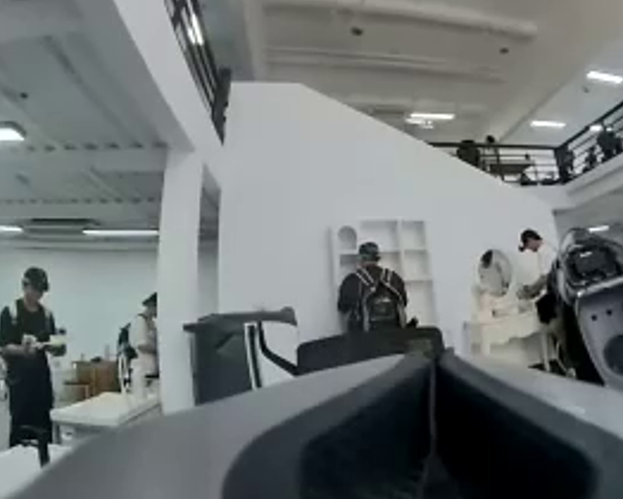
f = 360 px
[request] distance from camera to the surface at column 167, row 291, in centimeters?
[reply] 297.5 cm
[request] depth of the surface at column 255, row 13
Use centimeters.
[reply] 549.1 cm
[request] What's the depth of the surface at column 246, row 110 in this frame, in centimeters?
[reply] 427.2 cm
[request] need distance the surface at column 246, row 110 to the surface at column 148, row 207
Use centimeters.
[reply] 234.8 cm
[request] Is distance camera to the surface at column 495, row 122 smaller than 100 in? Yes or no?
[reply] no
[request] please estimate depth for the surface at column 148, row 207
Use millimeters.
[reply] 5573 mm
